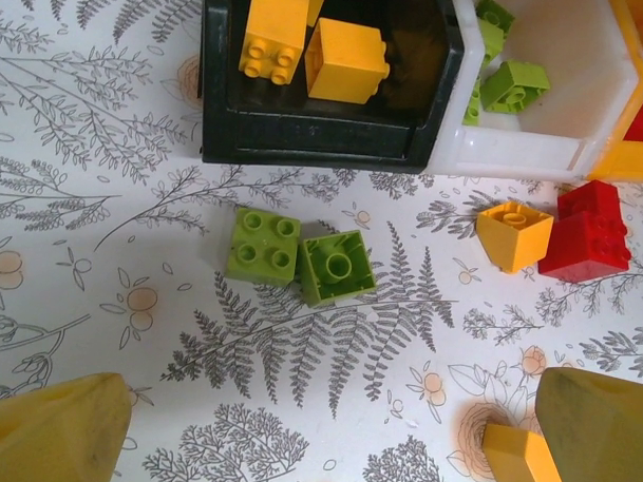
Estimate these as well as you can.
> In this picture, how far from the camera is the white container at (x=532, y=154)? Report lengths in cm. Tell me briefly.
24.6 centimetres.
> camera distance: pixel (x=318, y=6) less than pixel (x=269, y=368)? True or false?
False
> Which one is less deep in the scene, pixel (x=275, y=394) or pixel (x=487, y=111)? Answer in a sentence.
The nearer one is pixel (x=275, y=394).
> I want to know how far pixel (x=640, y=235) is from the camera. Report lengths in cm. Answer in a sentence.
It's roughly 31.2 centimetres from the lens.
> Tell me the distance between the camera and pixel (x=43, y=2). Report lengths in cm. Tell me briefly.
22.0 centimetres from the camera.
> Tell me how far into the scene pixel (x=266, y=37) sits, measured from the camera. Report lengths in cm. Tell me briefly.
Looks like 21.5 centimetres.
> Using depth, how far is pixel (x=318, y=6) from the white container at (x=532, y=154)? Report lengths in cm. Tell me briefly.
16.0 centimetres or so.
